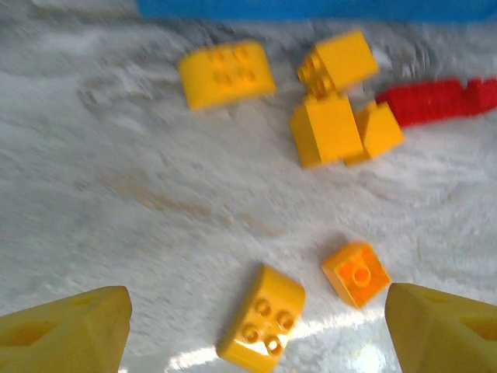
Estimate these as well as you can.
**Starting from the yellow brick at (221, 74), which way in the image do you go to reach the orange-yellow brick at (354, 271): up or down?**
Down

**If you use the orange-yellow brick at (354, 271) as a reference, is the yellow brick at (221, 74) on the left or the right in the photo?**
Left

